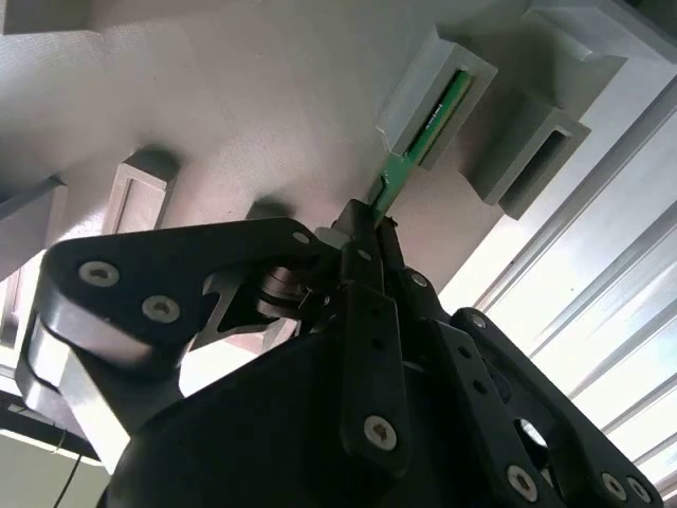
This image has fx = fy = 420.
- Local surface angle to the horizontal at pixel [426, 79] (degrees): 85
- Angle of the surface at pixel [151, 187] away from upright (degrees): 79
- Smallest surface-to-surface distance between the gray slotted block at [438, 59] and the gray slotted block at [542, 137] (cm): 2.1
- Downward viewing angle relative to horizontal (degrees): 59
